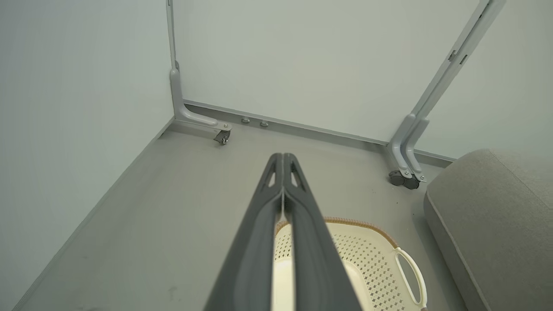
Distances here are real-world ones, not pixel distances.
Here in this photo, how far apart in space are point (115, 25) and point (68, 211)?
1.234ft

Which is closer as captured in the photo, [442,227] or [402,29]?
[442,227]

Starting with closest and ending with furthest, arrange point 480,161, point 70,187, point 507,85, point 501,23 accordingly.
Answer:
point 70,187, point 480,161, point 501,23, point 507,85

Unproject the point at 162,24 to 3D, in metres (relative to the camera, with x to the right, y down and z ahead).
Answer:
(-0.318, -0.342, 0.568)

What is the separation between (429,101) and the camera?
2.706 ft

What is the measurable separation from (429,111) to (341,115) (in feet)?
1.15

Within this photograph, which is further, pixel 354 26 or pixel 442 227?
pixel 354 26

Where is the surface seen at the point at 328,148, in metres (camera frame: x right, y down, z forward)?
(0.232, 0.001, 0.952)

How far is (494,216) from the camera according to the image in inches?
18.25

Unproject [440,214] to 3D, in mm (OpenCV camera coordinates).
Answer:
(479, 196, 610)

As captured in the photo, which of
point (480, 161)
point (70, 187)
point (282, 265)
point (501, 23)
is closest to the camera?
point (70, 187)

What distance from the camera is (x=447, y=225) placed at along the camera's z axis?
576 mm

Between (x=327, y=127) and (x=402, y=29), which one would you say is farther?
(x=327, y=127)

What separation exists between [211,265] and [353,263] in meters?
0.36

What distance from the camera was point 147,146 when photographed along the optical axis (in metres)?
0.63

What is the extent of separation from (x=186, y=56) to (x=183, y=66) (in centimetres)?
4.3

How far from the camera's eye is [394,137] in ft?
3.04

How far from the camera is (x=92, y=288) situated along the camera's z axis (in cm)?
41.7

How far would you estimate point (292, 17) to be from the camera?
0.67m

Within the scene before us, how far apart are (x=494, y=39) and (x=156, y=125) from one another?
1154 mm

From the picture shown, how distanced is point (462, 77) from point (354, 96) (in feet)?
1.29

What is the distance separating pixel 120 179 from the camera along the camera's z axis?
53.1cm

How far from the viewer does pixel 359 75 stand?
30.70 inches
